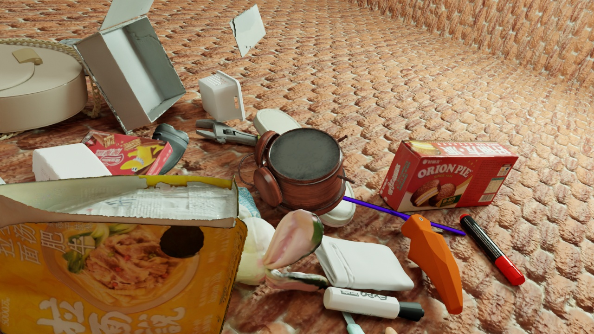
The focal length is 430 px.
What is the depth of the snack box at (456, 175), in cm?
75.7
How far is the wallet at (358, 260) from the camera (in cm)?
55.1
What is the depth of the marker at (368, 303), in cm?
50.3
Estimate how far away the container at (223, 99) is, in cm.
83.1
